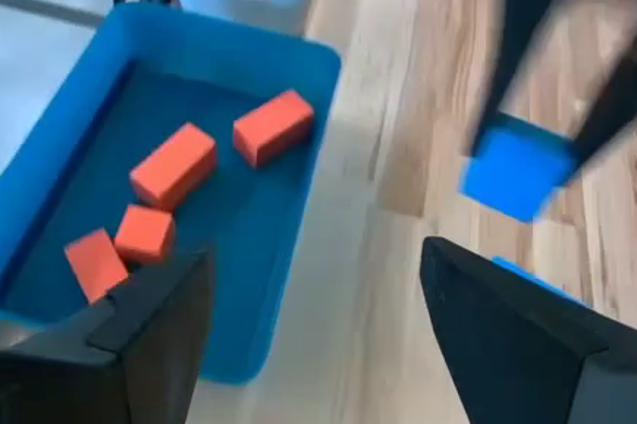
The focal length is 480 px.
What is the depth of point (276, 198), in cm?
36.8
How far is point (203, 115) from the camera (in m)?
0.404
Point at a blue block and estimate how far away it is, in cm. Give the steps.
Pixel: (523, 165)
Edges: (482, 150), (557, 188)
Apparent size = √((557 - 482)² + (188 - 150)²) = 84 px
Physical size ≈ 3.4 cm
Depth = focal length × physical size / apparent size = 480 × 3.4 / 84 = 19.4 cm
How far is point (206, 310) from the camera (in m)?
0.095
